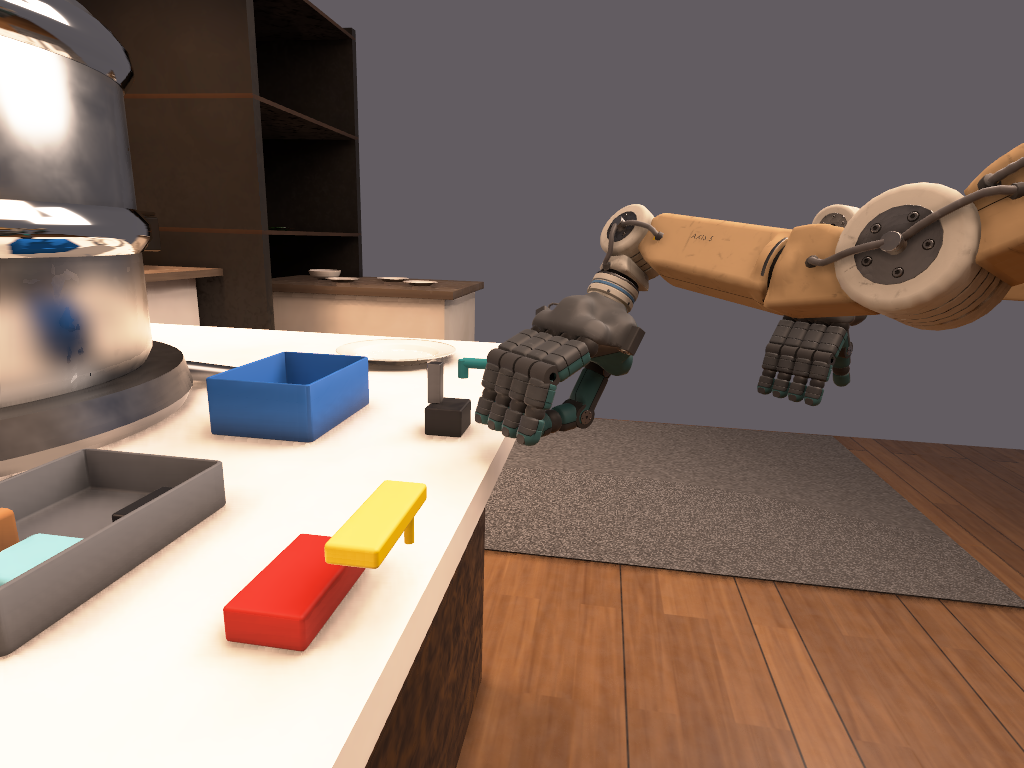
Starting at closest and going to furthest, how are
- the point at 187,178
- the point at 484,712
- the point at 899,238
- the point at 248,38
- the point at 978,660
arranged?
the point at 899,238 < the point at 484,712 < the point at 978,660 < the point at 248,38 < the point at 187,178

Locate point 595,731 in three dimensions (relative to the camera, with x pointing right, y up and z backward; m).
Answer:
(0.196, -0.816, -1.380)

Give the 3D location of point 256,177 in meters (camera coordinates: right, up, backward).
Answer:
(-1.076, 0.870, -2.477)

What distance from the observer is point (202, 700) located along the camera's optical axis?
329 millimetres

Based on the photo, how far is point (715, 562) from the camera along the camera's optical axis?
83.05 inches

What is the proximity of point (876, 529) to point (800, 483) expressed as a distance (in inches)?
18.39

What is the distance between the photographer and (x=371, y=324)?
9.750 feet

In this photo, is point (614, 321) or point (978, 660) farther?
point (978, 660)

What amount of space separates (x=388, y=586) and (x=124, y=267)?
2.051 feet

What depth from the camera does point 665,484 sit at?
2.779 metres

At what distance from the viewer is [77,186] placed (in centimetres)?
69.1

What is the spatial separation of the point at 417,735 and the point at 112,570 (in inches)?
26.75

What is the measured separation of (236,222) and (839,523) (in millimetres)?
2849

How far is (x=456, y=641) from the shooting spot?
119.0 centimetres

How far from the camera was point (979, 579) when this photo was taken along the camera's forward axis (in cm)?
205.3

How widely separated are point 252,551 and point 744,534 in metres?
2.205

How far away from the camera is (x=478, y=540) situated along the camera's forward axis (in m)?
1.358

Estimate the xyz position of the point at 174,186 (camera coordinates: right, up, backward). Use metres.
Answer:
(-1.459, 0.854, -2.542)

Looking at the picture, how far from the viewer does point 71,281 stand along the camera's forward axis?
69.0 cm

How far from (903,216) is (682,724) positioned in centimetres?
135.4

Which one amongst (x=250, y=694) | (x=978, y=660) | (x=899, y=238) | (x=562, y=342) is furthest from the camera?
(x=978, y=660)

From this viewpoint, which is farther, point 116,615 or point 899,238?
point 899,238

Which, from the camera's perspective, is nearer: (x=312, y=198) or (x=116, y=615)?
(x=116, y=615)
